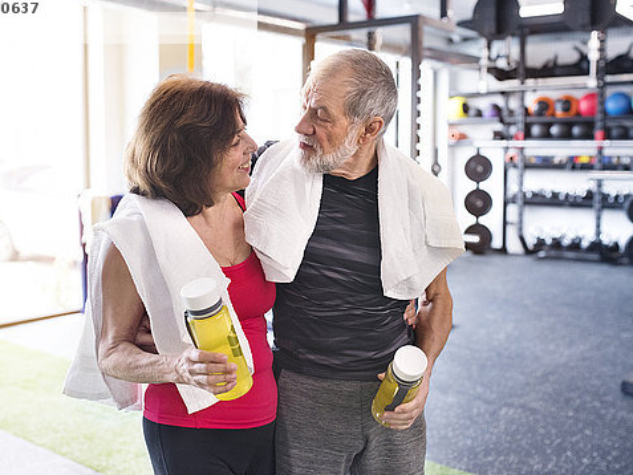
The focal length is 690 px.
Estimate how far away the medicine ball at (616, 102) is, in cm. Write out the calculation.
Edges: (604, 104), (631, 104)
Actual size ≈ 30.0 cm
Size in pixels = 631 − 604 = 27 px
Distance = focal length × actual size / size in pixels = 690 × 30.0 / 27 = 766.7 cm
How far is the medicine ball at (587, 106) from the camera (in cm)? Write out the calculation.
Edges: (588, 92), (588, 117)
Actual size ≈ 29.0 cm
Size in pixels = 117 − 92 = 25 px
Distance = focal length × actual size / size in pixels = 690 × 29.0 / 25 = 800.4 cm
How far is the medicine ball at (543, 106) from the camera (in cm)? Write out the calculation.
Edges: (529, 107), (554, 106)
Actual size ≈ 30.8 cm
Size in pixels = √((554 − 529)² + (107 − 106)²) = 25 px
Distance = focal length × actual size / size in pixels = 690 × 30.8 / 25 = 850.1 cm
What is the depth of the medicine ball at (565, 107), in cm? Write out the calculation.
Edges: (554, 106), (578, 106)
Actual size ≈ 29.6 cm
Size in pixels = 578 − 554 = 24 px
Distance = focal length × actual size / size in pixels = 690 × 29.6 / 24 = 851.0 cm
